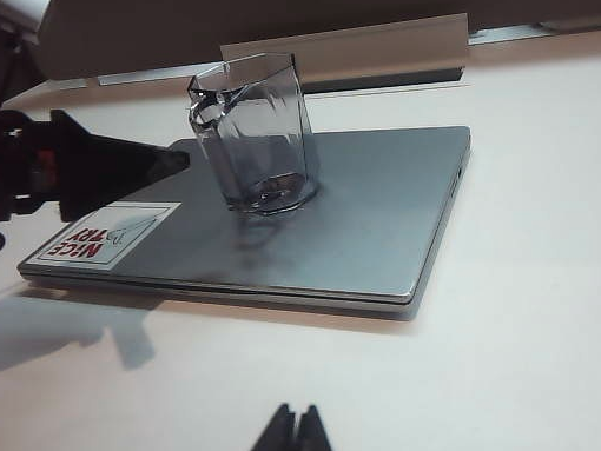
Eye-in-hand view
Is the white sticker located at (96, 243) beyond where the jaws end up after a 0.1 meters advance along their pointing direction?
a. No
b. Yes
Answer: b
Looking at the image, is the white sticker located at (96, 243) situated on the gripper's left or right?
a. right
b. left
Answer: b
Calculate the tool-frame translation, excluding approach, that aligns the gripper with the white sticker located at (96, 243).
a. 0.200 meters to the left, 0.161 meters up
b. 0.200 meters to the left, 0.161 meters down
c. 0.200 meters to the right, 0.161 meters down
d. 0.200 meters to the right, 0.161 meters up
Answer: b
